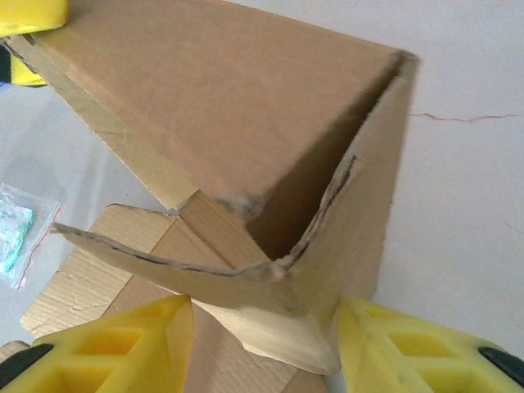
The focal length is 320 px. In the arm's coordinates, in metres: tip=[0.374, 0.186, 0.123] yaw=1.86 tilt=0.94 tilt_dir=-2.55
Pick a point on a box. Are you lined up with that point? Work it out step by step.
Box: at (272, 114)
Spot straight below the gripper: (333, 325)
Offset right in the image ≈ 0.018 m, after correcting for the viewing angle (in raw pixels, the point is left of the landing spot)
Offset up in the image ≈ 0.035 m
Image right, in the arm's axes = (cos(yaw), sin(yaw)) = (cos(1.86), sin(1.86)) = (-0.285, 0.958)
Image up, in the arm's axes = (-sin(yaw), cos(yaw)) = (-0.958, -0.285)
Move = offset right · image right + offset up · image up = 0.018 · (-0.285, 0.958) + 0.035 · (-0.958, -0.285) = (-0.039, 0.007) m
Target = tip + move = (0.374, 0.186) + (-0.039, 0.007) = (0.335, 0.193) m
Distance to move = √((-0.039)² + 0.007²) = 0.040 m
Lined up (within 0.02 m)? 0.040 ≥ 0.02, so no
